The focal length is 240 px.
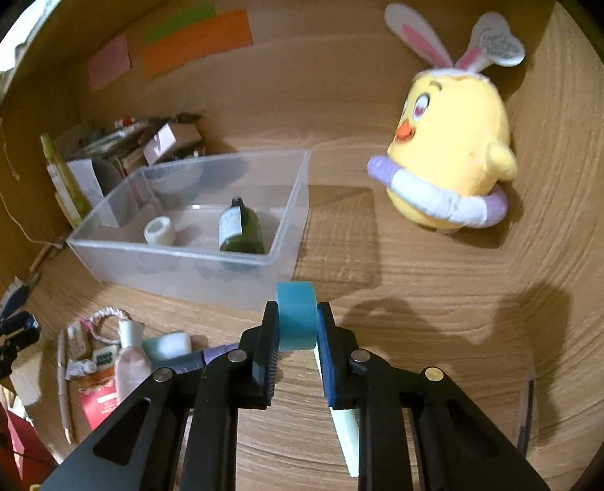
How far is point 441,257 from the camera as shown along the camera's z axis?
0.713 ft

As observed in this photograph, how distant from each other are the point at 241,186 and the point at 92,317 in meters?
0.242

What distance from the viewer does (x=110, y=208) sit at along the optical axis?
23.8 centimetres

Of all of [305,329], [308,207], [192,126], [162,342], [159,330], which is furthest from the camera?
[192,126]

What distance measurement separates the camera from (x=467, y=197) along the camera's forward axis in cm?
16.3

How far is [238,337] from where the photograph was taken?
178 millimetres

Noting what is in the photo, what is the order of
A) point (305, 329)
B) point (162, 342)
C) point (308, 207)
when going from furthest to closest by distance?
point (308, 207) > point (162, 342) > point (305, 329)

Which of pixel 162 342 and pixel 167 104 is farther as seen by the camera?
pixel 167 104

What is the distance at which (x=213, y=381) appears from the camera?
2.41 inches

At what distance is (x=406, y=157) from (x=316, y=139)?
0.172m

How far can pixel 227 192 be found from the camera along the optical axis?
0.971 feet

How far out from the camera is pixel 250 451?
111 mm

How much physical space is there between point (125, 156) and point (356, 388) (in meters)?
0.408

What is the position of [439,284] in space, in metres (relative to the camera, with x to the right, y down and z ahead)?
(0.127, 0.035, 0.195)

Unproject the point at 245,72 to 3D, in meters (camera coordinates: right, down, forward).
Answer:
(-0.079, -0.249, 0.274)

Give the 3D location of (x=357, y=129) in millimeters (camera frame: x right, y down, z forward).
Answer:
(81, -166, 310)

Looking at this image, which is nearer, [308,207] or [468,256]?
[468,256]

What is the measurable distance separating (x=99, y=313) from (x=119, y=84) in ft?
1.369

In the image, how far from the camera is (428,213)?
0.178 meters

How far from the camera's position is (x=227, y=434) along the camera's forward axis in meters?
0.044

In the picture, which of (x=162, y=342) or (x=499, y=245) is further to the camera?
(x=499, y=245)

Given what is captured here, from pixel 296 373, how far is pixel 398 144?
0.226 m

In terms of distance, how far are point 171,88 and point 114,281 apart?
0.314 m
